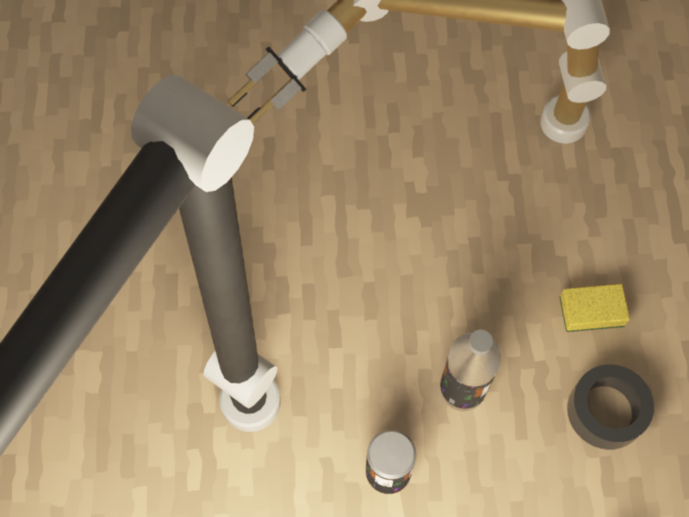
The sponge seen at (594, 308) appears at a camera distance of 1.5m.
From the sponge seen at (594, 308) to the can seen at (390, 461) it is 0.4m.
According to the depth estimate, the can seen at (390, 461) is 1.3m from the camera.
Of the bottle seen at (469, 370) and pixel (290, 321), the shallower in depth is the bottle seen at (469, 370).
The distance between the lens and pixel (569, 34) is 1.4m.
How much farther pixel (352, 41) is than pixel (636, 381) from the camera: 0.3m.
